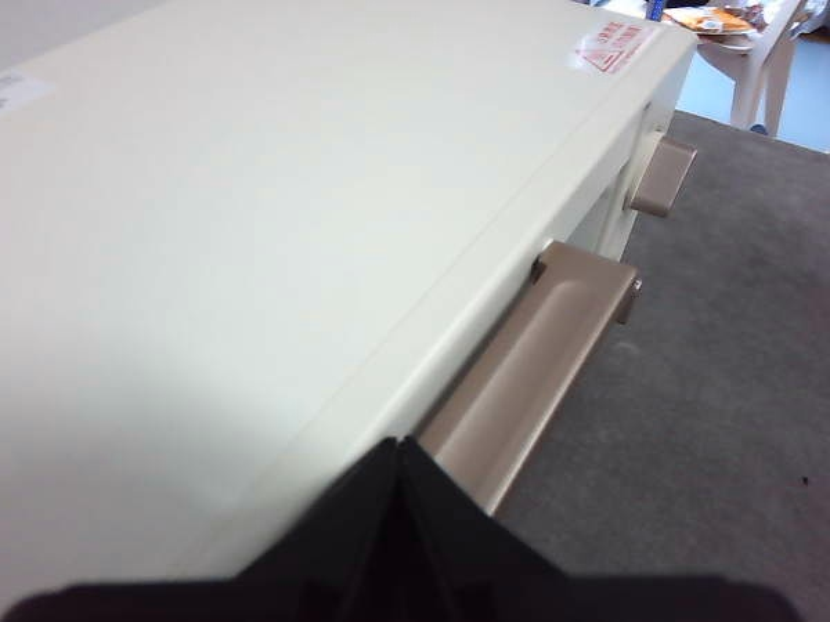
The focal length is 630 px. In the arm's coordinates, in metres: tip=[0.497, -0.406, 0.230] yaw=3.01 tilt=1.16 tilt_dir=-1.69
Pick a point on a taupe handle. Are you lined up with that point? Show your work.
Taupe handle: pixel (487, 427)
Where the gripper would land if lowered vertically: (402, 483)
Gap right in the picture: about 0.020 m
Gap up in the picture: about 0.020 m
Picture right, in the arm's axes = (cos(yaw), sin(yaw)) = (cos(3.01), sin(3.01)) = (-0.991, 0.131)
Picture up, in the arm's axes = (-sin(yaw), cos(yaw)) = (-0.131, -0.991)
Move = gap right * picture right + gap up * picture up = 0.020 * (-0.991, 0.131) + 0.020 * (-0.131, -0.991) = (-0.022, -0.017) m
Target = tip + move = (0.497, -0.406) + (-0.022, -0.017) = (0.475, -0.423) m
Distance to move = sqrt((-0.022)^2 + (-0.017)^2) = 0.028 m
Lined up (within 0.02 m)? 0.028 >= 0.02, so no
